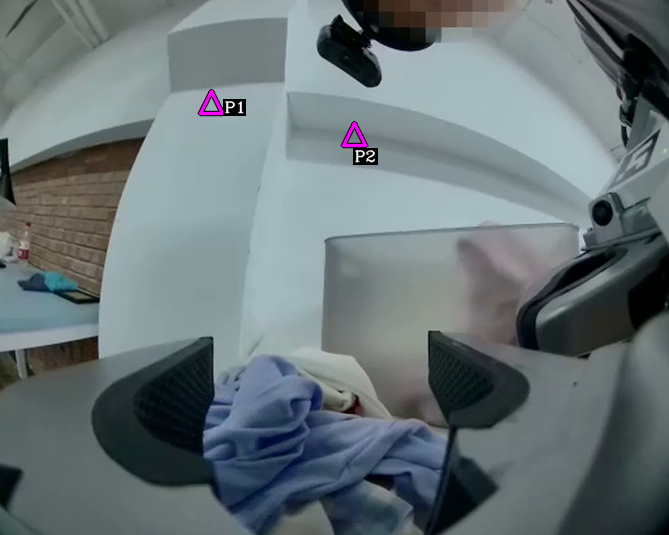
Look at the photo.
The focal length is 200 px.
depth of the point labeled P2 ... 61.3 cm
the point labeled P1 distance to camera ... 37.6 cm
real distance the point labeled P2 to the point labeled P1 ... 48.5 cm
